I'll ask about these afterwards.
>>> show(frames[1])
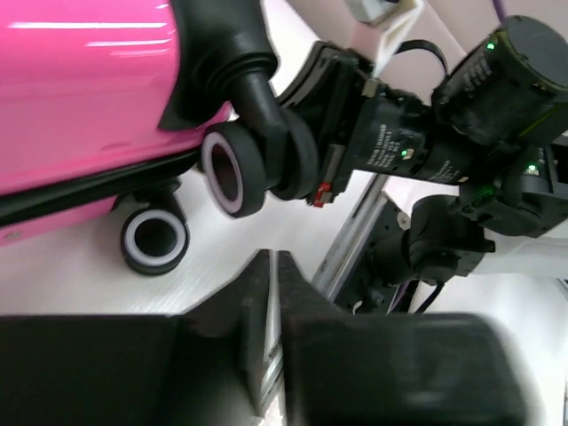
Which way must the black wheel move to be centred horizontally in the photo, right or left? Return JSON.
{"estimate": "right"}
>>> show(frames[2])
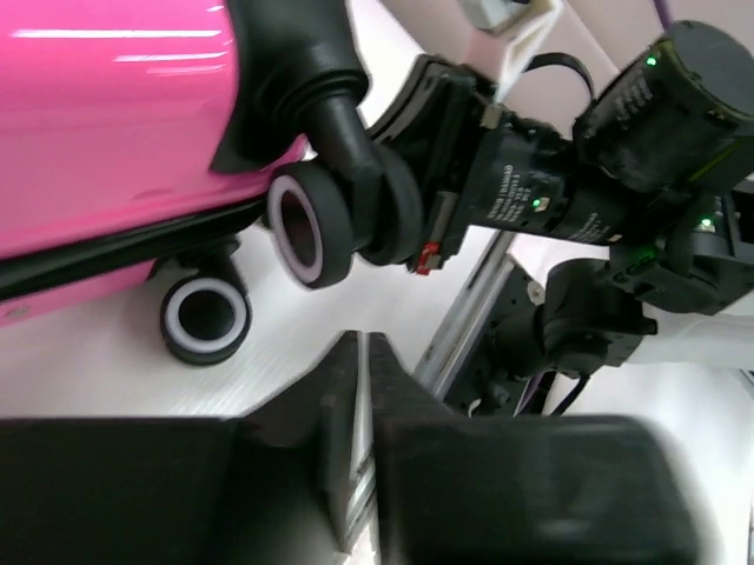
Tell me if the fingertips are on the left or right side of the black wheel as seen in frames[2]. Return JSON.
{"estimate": "right"}
